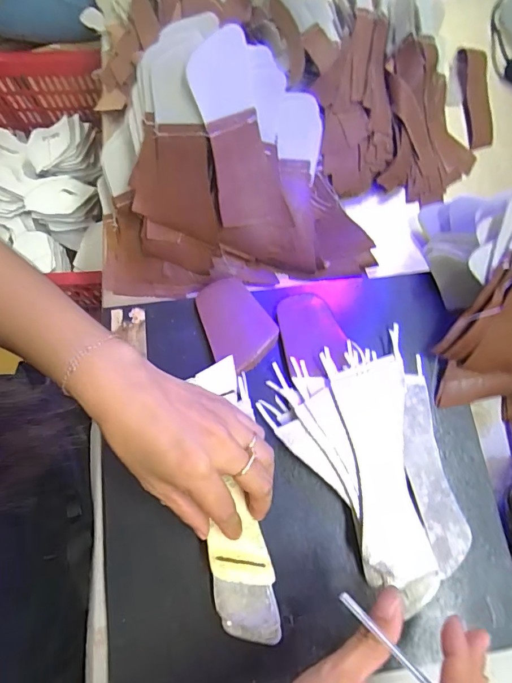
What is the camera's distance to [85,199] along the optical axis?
761 mm

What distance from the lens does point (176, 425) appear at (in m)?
0.266

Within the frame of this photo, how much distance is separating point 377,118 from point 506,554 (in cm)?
38.9

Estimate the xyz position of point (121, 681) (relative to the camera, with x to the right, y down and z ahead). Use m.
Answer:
(-0.096, 0.242, 0.308)

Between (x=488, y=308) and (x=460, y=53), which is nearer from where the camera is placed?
(x=488, y=308)

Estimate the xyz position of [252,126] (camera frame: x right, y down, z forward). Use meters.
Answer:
(-0.003, -0.175, 0.352)

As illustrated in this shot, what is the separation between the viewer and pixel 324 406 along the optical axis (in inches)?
13.50

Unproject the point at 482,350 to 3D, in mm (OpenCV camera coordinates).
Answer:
(181, 7, 345)

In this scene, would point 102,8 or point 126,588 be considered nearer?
point 126,588

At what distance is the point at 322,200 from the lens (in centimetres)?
41.4

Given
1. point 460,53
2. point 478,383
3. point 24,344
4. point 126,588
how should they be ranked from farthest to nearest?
point 460,53, point 478,383, point 126,588, point 24,344

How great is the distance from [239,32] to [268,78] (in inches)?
1.92

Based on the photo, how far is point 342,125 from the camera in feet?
1.380

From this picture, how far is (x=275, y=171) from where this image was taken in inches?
14.76

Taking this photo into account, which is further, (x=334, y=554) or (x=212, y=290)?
(x=212, y=290)

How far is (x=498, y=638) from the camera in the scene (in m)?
0.312

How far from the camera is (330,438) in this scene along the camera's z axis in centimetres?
33.3

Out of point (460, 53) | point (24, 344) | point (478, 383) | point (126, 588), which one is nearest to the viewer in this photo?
point (24, 344)

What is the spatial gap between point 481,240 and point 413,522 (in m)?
0.215

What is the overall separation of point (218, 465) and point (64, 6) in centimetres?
86.2

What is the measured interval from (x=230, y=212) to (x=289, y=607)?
1.046 feet

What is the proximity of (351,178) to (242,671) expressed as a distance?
1.389ft

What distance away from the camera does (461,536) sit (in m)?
0.327
